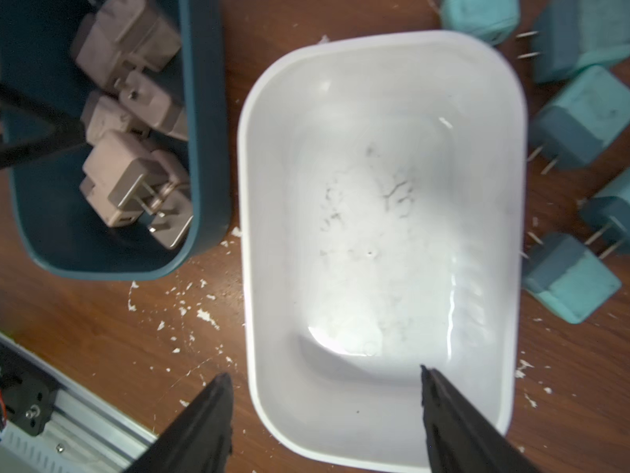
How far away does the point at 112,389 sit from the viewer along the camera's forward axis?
0.959 feet

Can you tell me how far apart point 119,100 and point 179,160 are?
77 millimetres

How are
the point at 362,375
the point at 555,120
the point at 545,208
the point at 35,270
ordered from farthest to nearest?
1. the point at 35,270
2. the point at 362,375
3. the point at 545,208
4. the point at 555,120

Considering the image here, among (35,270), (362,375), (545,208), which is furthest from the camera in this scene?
(35,270)

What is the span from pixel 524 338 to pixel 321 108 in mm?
238

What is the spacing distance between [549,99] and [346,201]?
0.162m

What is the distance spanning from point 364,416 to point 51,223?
0.987ft

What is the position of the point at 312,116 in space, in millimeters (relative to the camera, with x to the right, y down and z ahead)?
(-2, -95, 225)

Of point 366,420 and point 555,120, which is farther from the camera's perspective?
point 366,420

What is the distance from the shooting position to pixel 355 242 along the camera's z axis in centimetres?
22.9

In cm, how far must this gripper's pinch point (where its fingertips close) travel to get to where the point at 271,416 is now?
12.7

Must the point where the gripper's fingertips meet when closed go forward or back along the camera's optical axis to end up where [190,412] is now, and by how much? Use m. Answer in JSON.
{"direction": "back", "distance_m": 0.023}

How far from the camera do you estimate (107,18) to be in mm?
217

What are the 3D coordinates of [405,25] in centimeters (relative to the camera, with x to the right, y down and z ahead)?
(7.0, -15.2, 20.6)

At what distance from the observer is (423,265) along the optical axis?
22.0 centimetres

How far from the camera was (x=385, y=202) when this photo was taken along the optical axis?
0.725 feet

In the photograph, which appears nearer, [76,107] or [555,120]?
[555,120]

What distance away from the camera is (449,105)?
0.655 feet

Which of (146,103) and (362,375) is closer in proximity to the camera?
(146,103)

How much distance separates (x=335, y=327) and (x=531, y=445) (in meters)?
0.180

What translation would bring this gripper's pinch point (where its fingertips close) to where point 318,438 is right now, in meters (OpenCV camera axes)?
(-0.001, 0.090, 0.105)

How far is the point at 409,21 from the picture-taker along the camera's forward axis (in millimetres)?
205

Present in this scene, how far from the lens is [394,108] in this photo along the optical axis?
0.699 ft

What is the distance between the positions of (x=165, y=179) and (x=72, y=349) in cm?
23.8

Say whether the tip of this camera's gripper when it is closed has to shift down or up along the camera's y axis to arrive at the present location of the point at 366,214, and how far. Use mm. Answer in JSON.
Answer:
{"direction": "up", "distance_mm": 69}

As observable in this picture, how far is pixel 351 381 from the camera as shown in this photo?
24.0cm

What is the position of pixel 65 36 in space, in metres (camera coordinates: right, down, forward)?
(-0.225, -0.167, 0.236)
